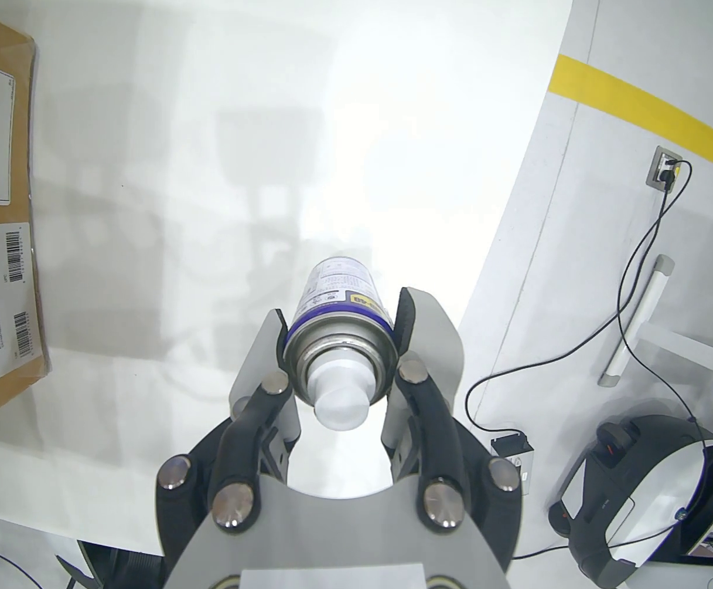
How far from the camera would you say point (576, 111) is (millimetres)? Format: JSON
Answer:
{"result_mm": 743}
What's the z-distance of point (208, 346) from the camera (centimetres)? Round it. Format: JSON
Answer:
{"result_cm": 22}
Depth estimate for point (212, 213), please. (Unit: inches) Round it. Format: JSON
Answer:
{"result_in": 7}
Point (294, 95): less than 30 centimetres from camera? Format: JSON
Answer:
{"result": true}
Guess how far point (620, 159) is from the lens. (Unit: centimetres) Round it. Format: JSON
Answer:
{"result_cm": 80}
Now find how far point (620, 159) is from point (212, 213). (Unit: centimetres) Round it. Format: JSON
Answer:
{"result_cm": 112}
